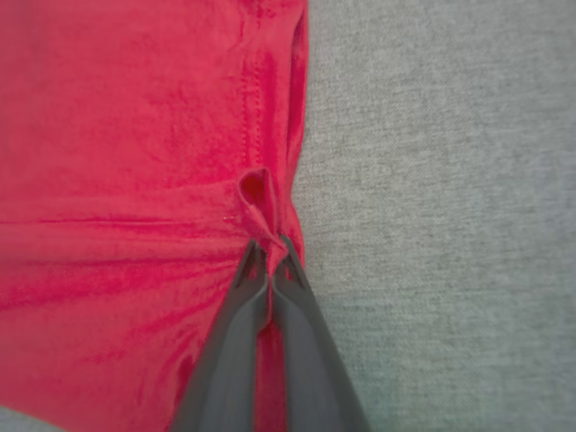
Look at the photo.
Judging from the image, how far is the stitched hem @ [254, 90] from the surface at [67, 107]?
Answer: 8.5 cm
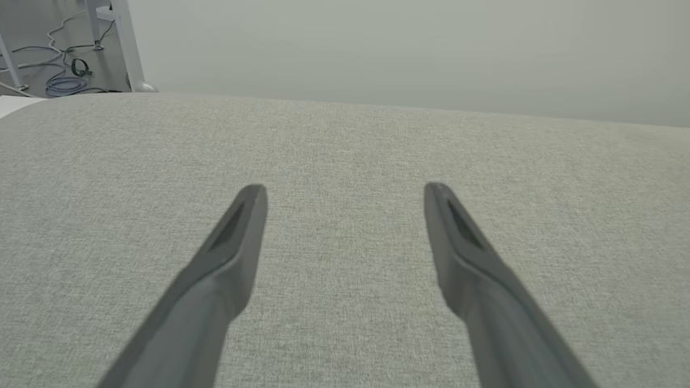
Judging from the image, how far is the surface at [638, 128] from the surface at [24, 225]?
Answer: 62.3 cm
